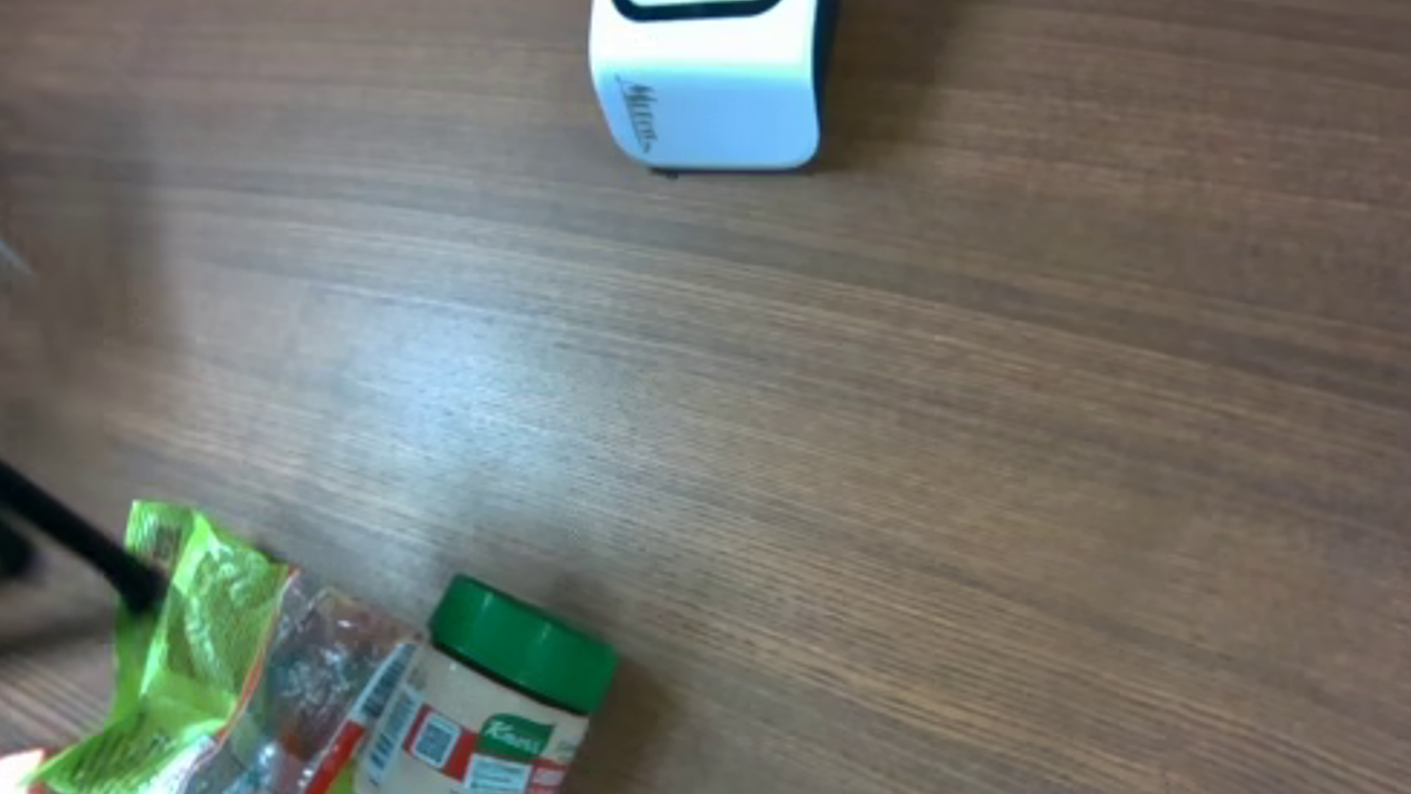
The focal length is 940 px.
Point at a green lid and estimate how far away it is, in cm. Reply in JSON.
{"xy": [494, 630], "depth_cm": 30.3}
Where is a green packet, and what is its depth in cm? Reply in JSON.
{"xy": [206, 703], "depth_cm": 38.8}
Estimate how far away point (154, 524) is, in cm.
40.9
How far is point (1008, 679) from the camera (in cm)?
31.5
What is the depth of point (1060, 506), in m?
0.324
